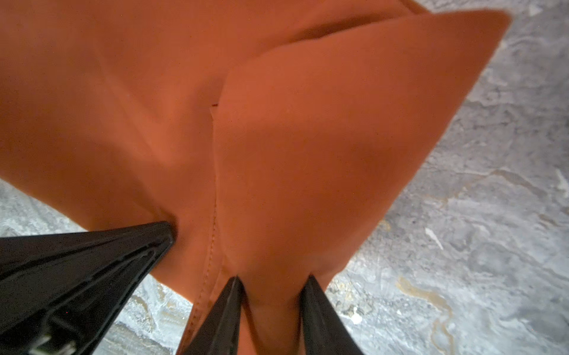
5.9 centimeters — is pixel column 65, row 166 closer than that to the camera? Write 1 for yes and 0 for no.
0
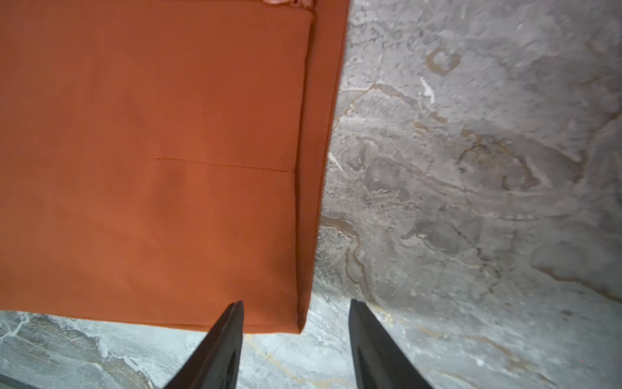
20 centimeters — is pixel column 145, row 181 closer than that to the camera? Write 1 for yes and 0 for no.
1
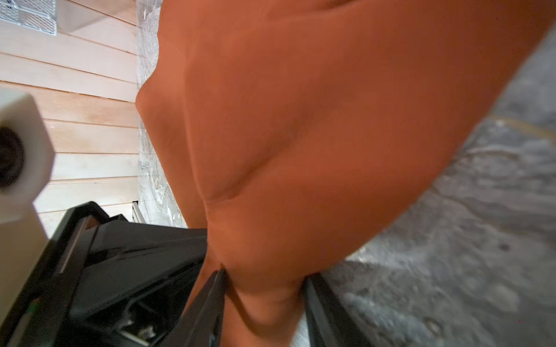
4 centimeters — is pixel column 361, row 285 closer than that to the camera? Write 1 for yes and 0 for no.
0
